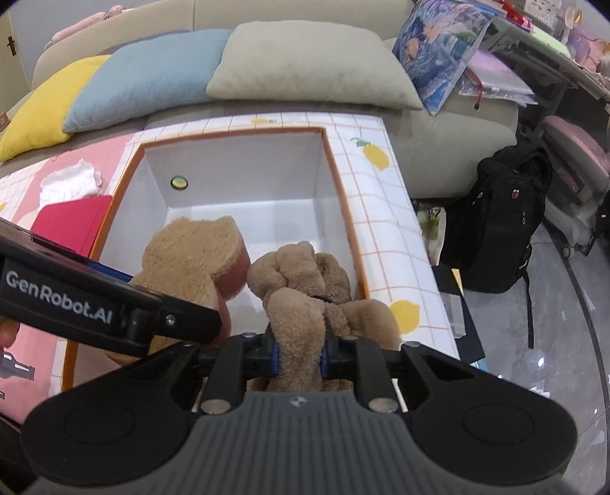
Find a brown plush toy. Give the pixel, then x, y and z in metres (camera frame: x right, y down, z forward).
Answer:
(305, 282), at (0.002, 0.014, 0.158)

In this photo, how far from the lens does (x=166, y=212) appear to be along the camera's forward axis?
0.356m

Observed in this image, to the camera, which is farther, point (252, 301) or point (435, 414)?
point (252, 301)

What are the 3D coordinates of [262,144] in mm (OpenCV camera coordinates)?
(-42, -123, 292)

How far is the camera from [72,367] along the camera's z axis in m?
0.141

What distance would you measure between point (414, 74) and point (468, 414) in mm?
769

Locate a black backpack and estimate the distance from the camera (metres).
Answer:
(496, 221), 0.580 metres

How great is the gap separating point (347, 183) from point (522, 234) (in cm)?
56.8

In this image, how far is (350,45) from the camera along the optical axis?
0.519 metres

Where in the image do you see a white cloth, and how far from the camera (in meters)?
(69, 183), 0.337 meters

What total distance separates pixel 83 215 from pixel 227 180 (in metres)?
0.176

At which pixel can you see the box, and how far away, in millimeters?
(244, 168), 318 millimeters

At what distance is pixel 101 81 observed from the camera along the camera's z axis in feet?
1.571

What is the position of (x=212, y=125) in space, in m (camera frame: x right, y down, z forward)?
(-0.168, -0.248, 0.480)

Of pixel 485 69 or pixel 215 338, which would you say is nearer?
pixel 215 338

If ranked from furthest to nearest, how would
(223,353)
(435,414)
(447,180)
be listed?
(447,180), (223,353), (435,414)

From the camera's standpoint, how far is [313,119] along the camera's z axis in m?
0.496

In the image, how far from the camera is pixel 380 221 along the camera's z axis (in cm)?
36.2

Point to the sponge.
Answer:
(191, 255)

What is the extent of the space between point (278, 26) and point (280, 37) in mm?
105

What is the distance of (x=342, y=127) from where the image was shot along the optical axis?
488mm

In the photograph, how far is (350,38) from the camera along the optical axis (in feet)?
1.798
